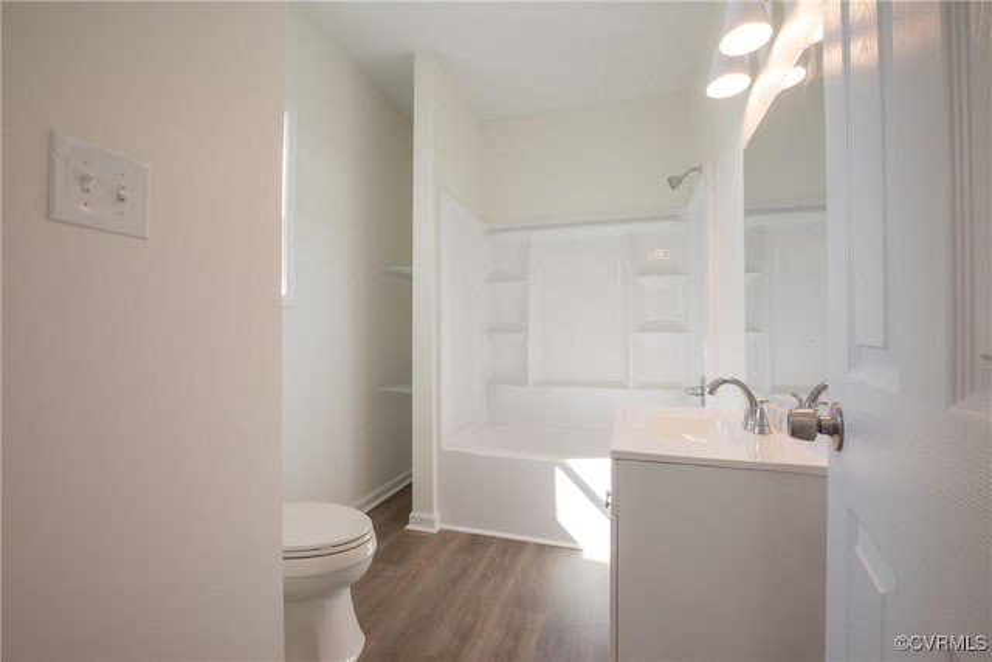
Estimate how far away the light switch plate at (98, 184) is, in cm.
55.0
